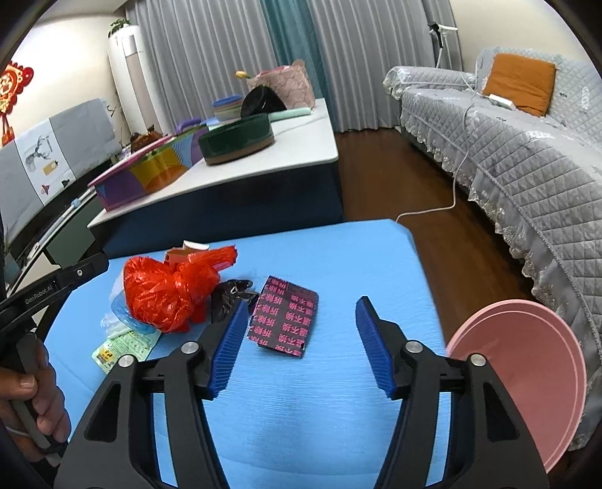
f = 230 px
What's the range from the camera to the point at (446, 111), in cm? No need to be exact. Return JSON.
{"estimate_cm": 70}
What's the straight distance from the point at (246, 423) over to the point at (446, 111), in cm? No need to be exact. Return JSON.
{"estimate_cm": 112}
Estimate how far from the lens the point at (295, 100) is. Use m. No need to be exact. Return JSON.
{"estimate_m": 0.69}
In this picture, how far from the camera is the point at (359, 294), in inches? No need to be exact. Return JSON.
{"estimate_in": 9}
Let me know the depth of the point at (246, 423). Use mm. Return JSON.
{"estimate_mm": 150}
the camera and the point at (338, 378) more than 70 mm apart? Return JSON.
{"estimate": true}
